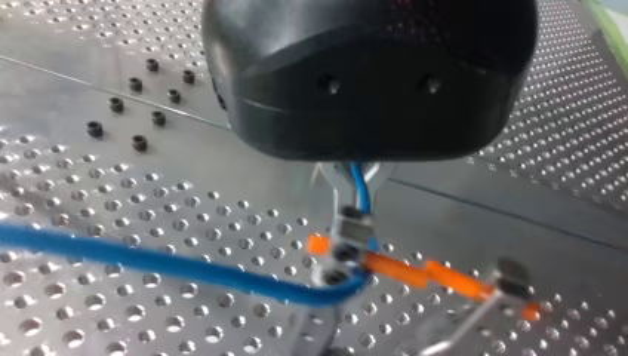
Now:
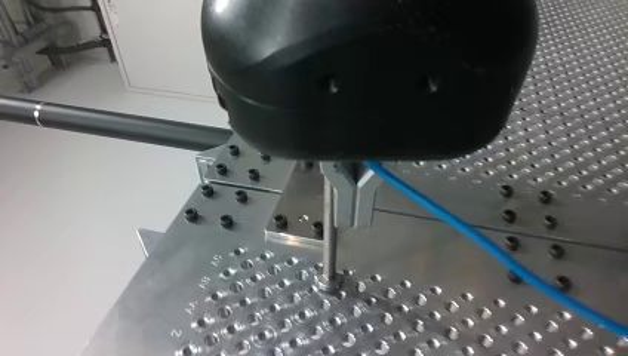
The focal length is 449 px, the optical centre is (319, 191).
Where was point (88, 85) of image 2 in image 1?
out of view
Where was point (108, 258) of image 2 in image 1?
out of view
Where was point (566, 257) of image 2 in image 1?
[168, 126]
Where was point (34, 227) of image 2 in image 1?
out of view
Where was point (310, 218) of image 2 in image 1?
out of view
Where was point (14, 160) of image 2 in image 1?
out of view
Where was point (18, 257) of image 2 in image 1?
out of view
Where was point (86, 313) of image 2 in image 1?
out of view
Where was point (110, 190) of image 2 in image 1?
out of view
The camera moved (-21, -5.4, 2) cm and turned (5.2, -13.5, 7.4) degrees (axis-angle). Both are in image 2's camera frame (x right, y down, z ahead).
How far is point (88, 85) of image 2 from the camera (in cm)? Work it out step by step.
Same point in image 1: out of view, so can't triangulate
Estimated depth ≈ 193.1 cm
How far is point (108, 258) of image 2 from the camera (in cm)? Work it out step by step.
Same point in image 1: out of view, so can't triangulate
Estimated depth ≈ 124.8 cm
